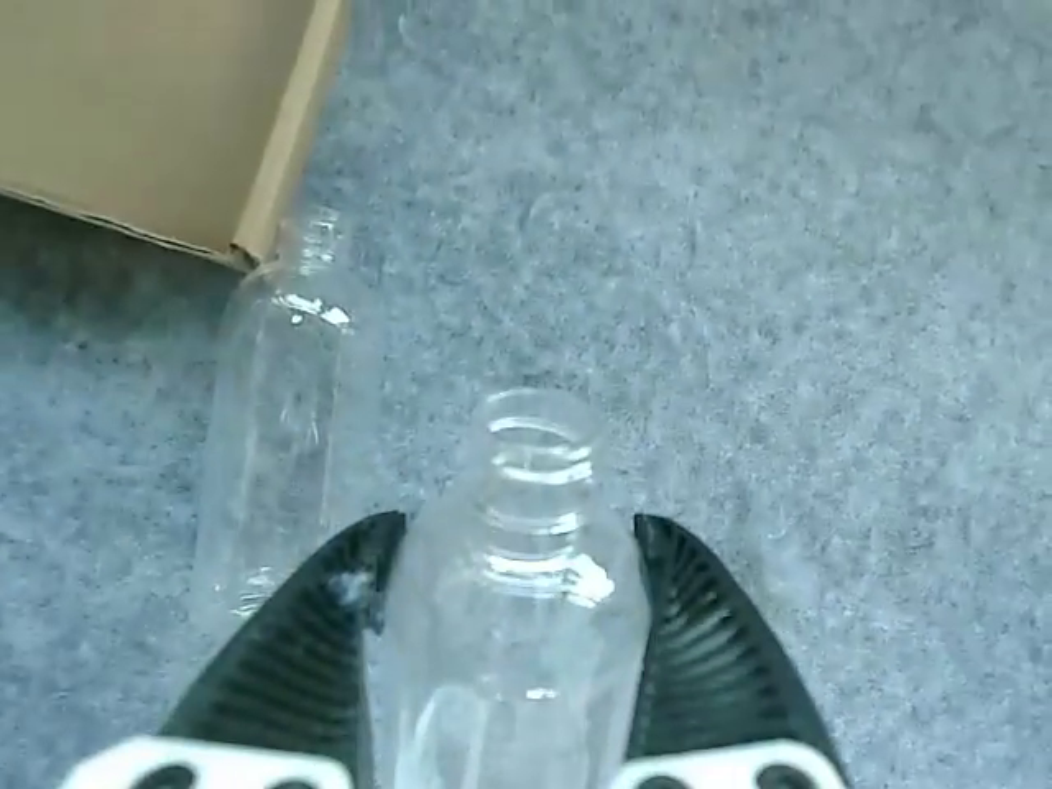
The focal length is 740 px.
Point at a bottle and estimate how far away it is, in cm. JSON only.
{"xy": [298, 387], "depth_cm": 21.6}
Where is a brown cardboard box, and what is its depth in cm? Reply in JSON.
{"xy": [158, 119], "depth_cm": 20.7}
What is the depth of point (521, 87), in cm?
23.3
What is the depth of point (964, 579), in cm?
27.2
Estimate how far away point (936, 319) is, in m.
0.270
